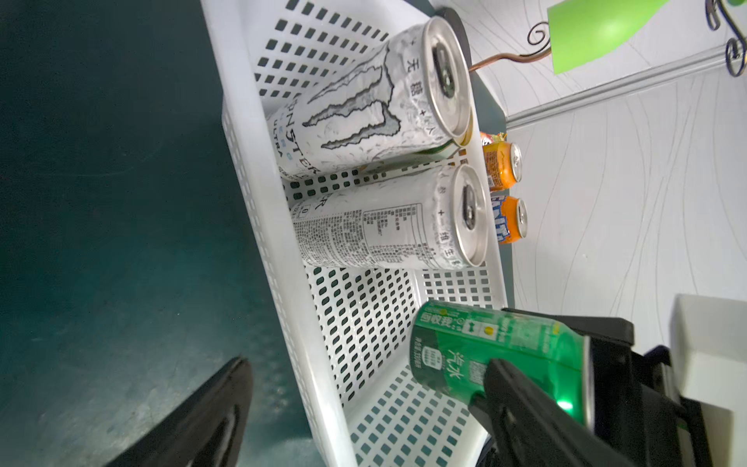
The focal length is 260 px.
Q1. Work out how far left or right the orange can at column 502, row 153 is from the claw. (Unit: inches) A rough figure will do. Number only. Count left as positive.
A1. -7

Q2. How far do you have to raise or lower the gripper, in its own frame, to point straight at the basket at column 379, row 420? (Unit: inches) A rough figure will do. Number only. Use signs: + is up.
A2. -7

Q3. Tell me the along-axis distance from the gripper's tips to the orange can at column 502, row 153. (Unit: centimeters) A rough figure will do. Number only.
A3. 29

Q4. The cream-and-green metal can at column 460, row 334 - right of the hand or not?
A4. Yes

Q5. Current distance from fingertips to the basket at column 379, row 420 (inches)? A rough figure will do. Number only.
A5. 8

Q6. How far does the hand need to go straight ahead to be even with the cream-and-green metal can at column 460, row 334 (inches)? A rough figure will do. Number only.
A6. 2

